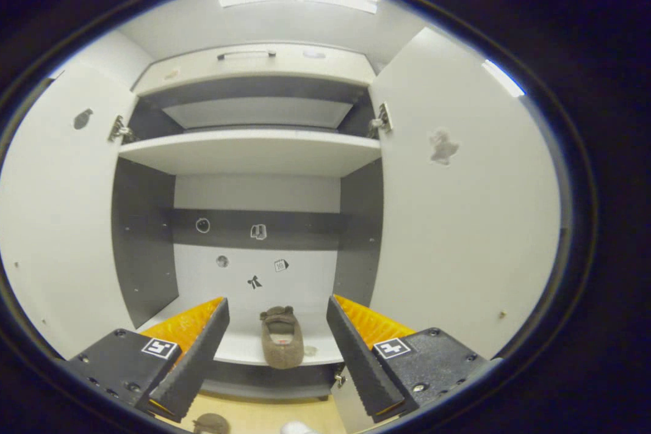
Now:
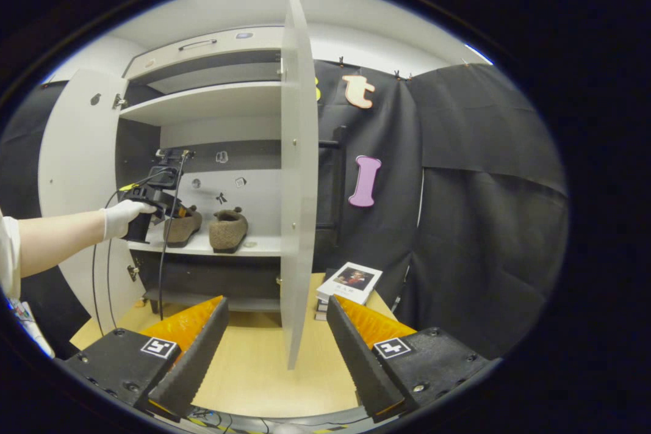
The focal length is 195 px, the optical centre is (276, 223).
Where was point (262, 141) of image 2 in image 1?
[315, 214]
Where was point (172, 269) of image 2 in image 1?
hidden
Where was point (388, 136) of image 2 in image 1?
hidden
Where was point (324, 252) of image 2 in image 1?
hidden
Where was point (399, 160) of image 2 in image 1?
hidden
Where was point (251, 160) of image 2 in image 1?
[298, 239]
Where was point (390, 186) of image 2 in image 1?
hidden
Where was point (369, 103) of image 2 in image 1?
hidden
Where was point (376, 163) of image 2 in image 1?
hidden
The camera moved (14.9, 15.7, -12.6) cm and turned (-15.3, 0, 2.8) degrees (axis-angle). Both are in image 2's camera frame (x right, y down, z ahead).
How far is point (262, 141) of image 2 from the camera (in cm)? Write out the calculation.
In image 1: (315, 214)
Lens distortion: too large to triangulate
Depth ~ 64.0 cm
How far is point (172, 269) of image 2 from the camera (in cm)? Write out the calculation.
In image 1: hidden, so can't triangulate
Depth ~ 67.0 cm
